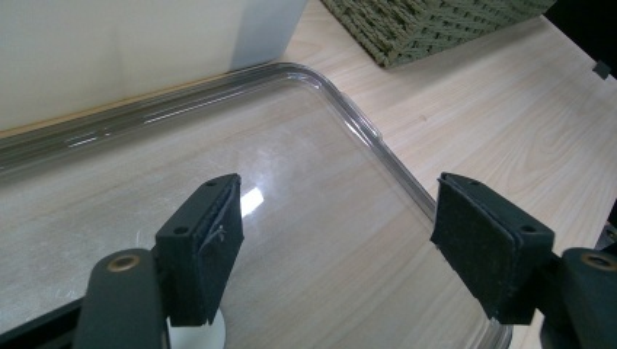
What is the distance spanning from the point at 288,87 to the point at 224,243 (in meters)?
0.140

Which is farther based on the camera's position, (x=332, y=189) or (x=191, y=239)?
(x=332, y=189)

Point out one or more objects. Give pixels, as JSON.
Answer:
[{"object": "clear tray", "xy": [367, 127]}]

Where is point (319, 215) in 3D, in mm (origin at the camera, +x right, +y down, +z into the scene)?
(5, 21, 163)

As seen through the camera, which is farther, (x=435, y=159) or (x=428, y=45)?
(x=428, y=45)

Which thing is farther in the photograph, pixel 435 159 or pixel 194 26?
pixel 435 159

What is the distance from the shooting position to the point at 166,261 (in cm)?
6.4

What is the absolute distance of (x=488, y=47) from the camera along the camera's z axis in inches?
13.30

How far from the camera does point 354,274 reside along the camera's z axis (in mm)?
154

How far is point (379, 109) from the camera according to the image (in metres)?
0.224

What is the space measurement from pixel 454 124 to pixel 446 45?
91 millimetres

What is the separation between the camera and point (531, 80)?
33.6 centimetres

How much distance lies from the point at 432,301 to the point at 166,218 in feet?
0.446

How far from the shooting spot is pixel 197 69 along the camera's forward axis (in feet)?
0.541

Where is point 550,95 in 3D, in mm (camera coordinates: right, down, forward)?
(259, -85, 336)

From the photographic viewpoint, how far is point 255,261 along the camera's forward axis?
0.461 feet

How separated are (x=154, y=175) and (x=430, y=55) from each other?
25.2cm

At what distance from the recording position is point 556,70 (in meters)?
0.374
